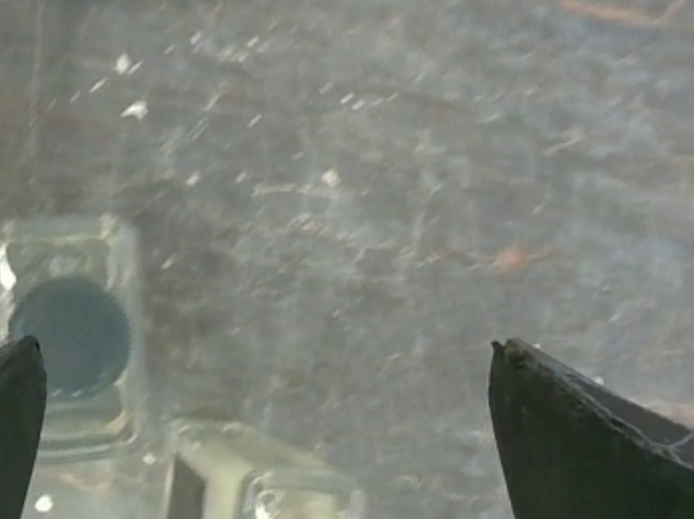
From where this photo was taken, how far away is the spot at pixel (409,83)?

46.2 cm

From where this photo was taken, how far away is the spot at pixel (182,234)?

40.4 cm

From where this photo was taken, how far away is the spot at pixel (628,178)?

51.5 cm

